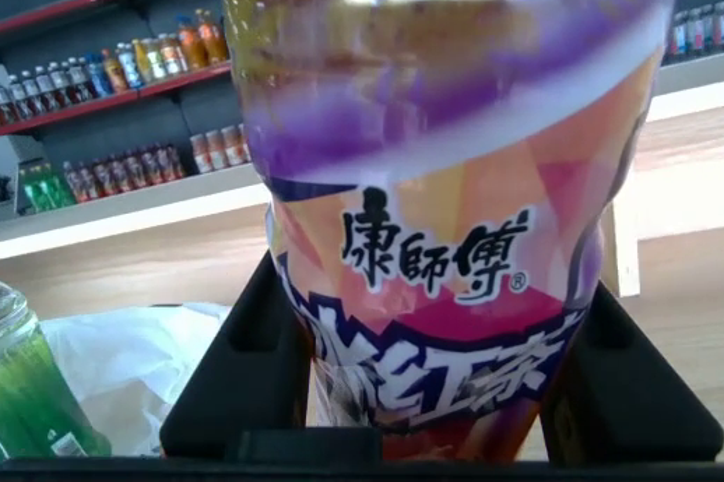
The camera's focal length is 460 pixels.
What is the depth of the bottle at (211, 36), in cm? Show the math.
True size ~ 23.5 cm
Opposite edges: (202, 10), (220, 61)
Apparent size = sqrt((220 - 202)**2 + (61 - 10)**2) = 54 px
Distance from the camera = focal length * true size / apparent size = 460 * 23.5 / 54 = 200.2 cm
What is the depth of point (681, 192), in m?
0.482
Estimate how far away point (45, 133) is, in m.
2.146
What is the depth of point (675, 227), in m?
0.500
